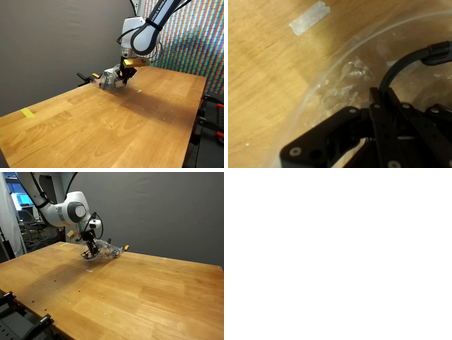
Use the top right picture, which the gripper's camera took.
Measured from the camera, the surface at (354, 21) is 16.5 centimeters away.
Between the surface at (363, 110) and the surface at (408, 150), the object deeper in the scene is the surface at (363, 110).
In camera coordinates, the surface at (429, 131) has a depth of 8.9 centimeters.
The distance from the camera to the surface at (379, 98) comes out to 14.0 centimeters.
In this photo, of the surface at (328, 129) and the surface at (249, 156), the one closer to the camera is the surface at (328, 129).
